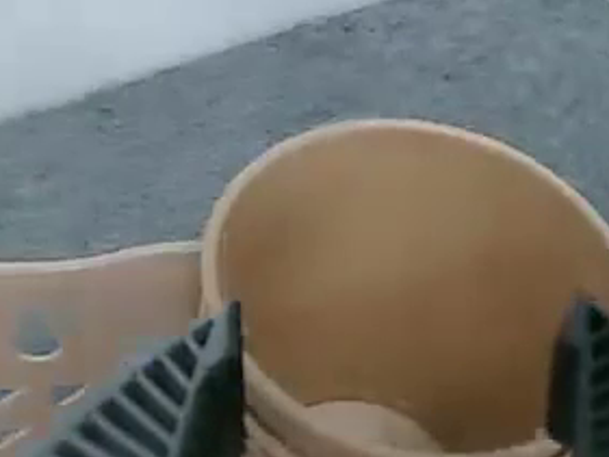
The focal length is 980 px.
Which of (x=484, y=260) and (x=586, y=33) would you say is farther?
(x=586, y=33)

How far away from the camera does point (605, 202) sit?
488 millimetres

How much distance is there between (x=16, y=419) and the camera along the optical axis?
0.769 feet

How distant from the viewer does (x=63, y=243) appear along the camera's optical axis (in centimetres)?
41.5

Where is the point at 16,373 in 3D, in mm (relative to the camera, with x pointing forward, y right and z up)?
(223, -64, -32)

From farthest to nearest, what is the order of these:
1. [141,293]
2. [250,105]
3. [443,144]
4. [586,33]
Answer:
[586,33] > [250,105] > [141,293] > [443,144]

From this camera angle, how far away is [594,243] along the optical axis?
0.579 feet

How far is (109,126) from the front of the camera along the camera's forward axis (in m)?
0.472

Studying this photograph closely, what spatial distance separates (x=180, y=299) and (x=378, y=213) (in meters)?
0.049

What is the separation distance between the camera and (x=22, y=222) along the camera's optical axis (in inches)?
16.55

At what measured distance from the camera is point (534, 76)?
0.559 m

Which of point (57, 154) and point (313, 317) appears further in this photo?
point (57, 154)

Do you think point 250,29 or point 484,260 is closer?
point 484,260

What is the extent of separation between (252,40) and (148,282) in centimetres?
35.7

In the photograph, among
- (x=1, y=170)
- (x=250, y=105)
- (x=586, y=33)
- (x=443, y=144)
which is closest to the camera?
(x=443, y=144)

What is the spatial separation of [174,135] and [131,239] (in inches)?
2.86

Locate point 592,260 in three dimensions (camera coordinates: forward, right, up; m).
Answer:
(0.177, 0.052, -0.006)

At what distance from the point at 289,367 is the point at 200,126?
276 mm

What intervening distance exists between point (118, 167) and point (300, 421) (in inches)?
12.65

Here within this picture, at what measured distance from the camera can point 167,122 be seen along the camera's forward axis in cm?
48.0

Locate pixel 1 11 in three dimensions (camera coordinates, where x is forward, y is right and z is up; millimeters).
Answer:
(429, -134, 96)

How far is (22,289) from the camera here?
0.672ft

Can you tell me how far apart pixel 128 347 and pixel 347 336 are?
0.163 feet
